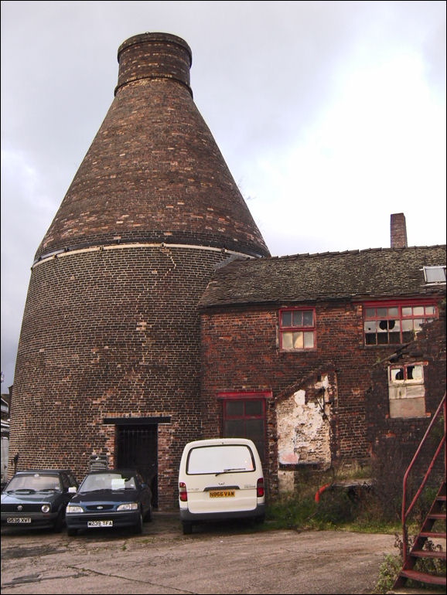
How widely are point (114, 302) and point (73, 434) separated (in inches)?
163

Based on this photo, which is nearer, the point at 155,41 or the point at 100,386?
the point at 100,386

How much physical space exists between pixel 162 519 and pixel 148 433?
406cm

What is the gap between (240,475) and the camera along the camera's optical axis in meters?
12.7

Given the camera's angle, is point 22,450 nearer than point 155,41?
Yes

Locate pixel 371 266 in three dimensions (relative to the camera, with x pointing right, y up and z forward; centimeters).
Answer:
(453, 93, 2045)

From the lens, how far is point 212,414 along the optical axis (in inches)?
740

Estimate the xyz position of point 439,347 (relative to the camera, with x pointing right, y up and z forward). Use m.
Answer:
(4.65, -1.07, 14.38)

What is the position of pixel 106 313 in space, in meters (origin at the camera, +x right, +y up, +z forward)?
(-3.61, -0.49, 20.61)

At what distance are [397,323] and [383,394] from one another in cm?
353

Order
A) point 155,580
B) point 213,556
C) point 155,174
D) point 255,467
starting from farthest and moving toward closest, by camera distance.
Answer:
point 155,174 → point 255,467 → point 213,556 → point 155,580

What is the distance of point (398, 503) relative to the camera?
1278 centimetres

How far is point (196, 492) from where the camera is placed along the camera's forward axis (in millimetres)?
12617

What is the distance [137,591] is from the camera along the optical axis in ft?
26.0

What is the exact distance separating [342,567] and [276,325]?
10418 millimetres

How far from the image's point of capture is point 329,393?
1805cm

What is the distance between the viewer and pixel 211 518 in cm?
1252

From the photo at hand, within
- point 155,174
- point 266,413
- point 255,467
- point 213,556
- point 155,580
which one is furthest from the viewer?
point 155,174

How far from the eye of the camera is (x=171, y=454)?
19359 millimetres

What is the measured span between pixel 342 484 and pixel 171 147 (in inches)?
545

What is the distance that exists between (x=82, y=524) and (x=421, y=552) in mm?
7215

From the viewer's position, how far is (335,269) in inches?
814

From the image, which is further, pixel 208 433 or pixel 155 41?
pixel 155 41
